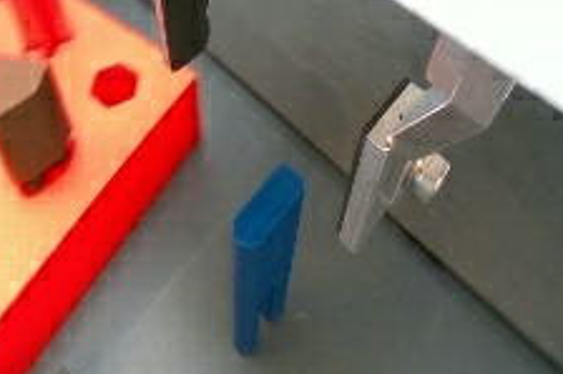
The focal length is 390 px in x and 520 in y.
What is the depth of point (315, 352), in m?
0.248
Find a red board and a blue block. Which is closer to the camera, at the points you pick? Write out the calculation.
Red board: pixel (36, 257), depth ≈ 21.7 cm
Blue block: pixel (265, 232), depth ≈ 16.9 cm
Depths: 16.9 < 21.7
Closer: blue block
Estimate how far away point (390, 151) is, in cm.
11.0
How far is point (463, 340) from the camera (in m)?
0.253
